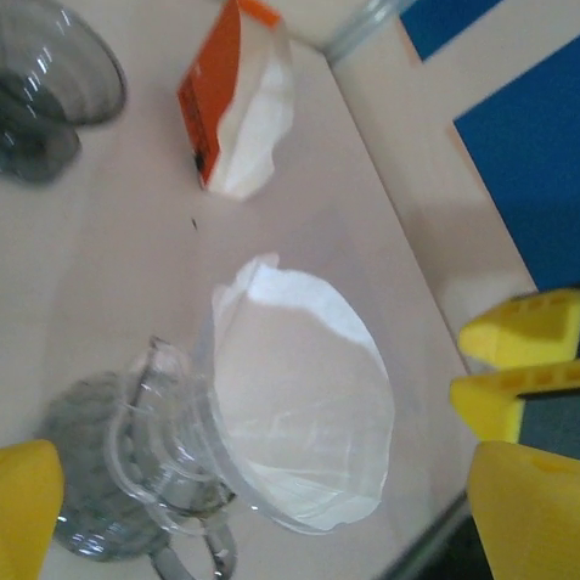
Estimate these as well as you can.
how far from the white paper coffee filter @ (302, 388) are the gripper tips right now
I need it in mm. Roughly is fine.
Approx. 122 millimeters
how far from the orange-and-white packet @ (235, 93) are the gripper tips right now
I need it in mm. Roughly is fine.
Approx. 383 millimeters
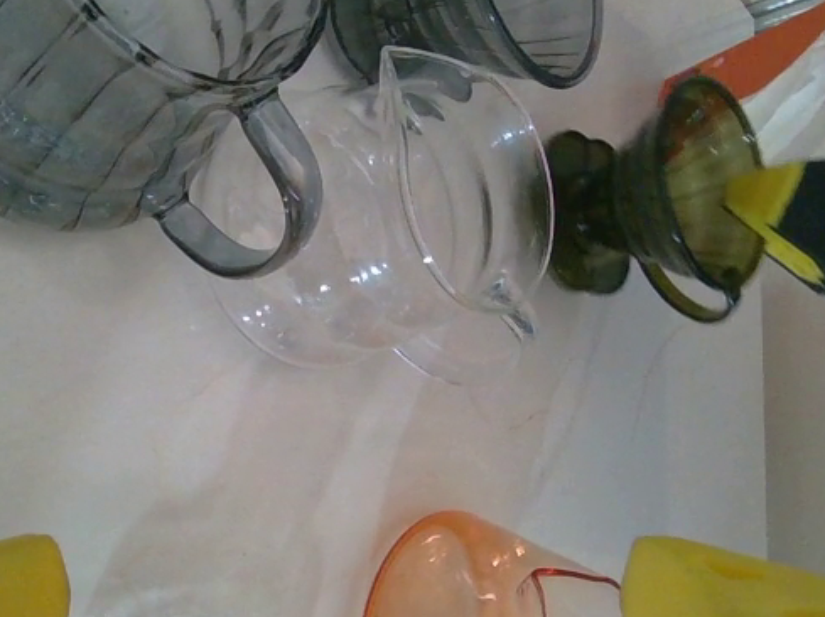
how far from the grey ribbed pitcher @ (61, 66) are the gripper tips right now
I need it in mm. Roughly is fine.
Approx. 114 millimeters
